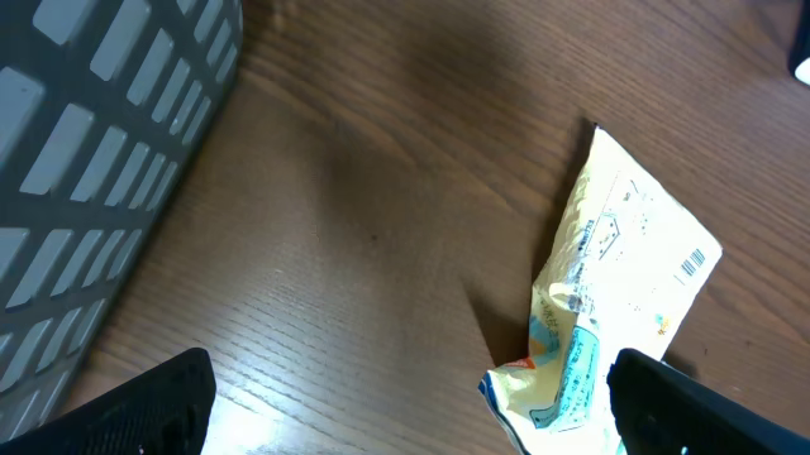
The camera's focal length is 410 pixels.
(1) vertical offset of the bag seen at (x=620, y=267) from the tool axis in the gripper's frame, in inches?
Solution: down: 2.2 in
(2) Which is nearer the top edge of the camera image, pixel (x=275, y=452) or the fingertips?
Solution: the fingertips
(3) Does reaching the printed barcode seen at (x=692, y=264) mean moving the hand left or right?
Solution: right
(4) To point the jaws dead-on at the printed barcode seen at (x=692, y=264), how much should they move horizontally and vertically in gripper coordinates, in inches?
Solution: right: 7.3 in / down: 2.6 in
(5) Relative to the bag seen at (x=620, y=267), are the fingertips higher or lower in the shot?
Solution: lower
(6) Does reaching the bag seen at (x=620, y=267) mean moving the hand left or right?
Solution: right
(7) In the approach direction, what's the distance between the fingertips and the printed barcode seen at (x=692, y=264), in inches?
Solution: ~6.1 in
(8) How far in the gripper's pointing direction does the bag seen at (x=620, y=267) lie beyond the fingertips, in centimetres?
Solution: ~13.6 cm
